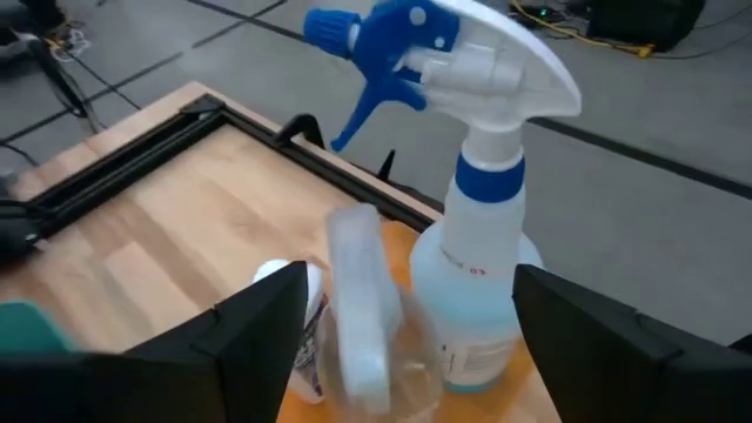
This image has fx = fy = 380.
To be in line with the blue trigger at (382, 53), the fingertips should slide 0.3in to the left.
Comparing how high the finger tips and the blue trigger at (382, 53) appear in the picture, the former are lower.
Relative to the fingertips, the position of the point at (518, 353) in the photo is lower.
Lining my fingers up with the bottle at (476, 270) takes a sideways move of 1.8in to the right.
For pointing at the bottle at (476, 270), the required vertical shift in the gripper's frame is down.
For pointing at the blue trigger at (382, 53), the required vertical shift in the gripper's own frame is up.
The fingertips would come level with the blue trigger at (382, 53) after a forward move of 2.5in.
